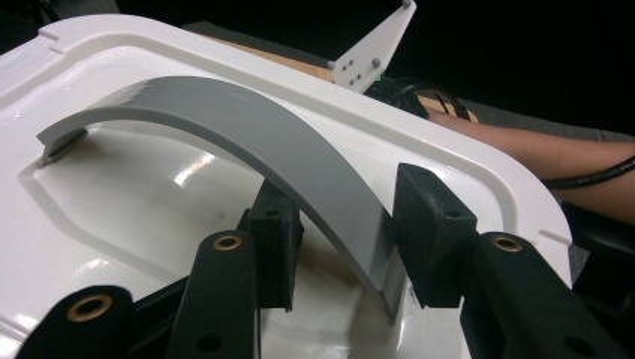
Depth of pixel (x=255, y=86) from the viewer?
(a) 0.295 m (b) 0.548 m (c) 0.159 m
(c)
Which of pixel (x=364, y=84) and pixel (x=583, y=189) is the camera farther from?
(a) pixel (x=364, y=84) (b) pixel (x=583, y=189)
(b)
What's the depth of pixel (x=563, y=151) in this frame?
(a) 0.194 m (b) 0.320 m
(b)
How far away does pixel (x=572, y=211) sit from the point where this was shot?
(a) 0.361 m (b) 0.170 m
(a)
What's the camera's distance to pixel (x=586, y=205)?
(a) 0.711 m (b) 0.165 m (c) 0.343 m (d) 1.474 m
(c)
